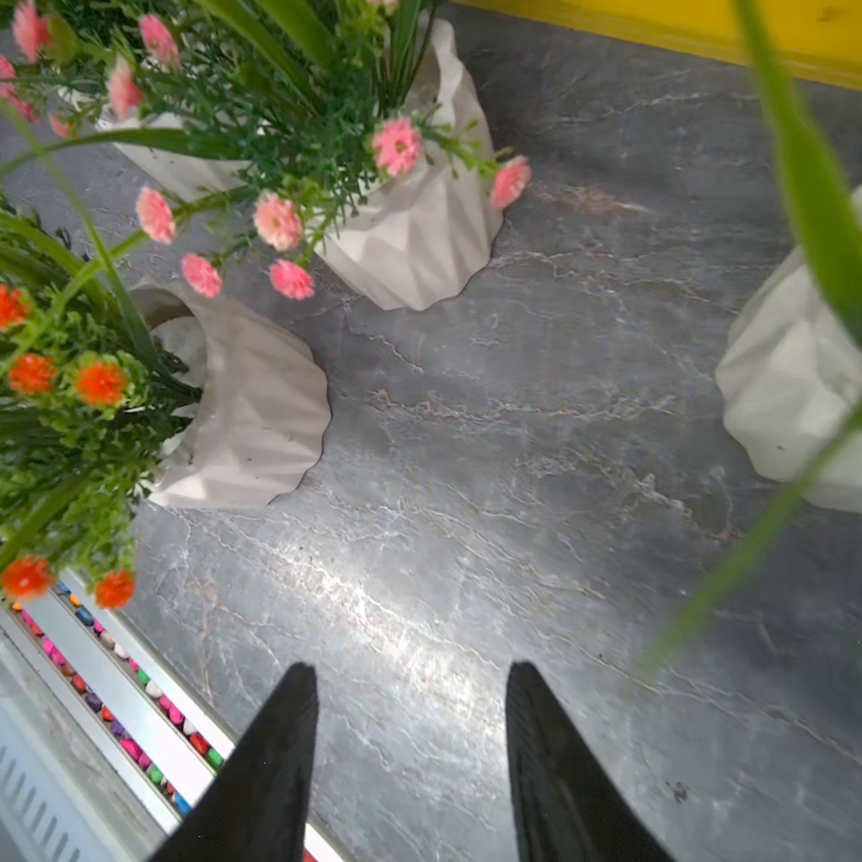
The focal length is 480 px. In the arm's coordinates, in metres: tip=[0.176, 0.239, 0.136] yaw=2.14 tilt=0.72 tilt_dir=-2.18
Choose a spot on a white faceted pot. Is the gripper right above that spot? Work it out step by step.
White faceted pot: pixel (242, 456)
Spot straight below the gripper: (500, 600)
Error right in the picture ~ -0.096 m
Error up in the picture ~ 0.056 m
Picture right, in the arm's axes = (cos(yaw), sin(yaw)) = (cos(2.14), sin(2.14)) = (-0.539, 0.842)
Picture up, in the arm's axes = (-sin(yaw), cos(yaw)) = (-0.842, -0.539)
Move = error right * picture right + error up * picture up = -0.096 * (-0.539, 0.842) + 0.056 * (-0.842, -0.539) = (0.005, -0.111) m
Target = tip + move = (0.176, 0.239) + (0.005, -0.111) = (0.181, 0.128) m
Length of the move = sqrt(0.005**2 + (-0.111)**2) = 0.111 m
Lined up (within 0.02 m)? 0.111 >= 0.02, so no
